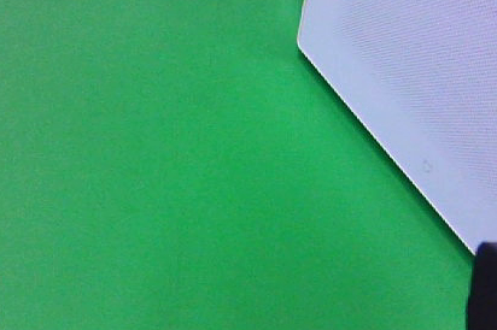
**What's the sideways correction so the jaws line up with the spot near column 153, row 174, in centimeters?**
Left 5.8 centimeters.

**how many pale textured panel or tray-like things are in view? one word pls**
One

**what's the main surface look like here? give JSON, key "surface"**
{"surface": "plain, flat green surface"}

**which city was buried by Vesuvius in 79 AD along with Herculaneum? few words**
Pompeii, in Italy

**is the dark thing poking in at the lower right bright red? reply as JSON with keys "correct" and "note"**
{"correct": false, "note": "it's black, not bright red"}

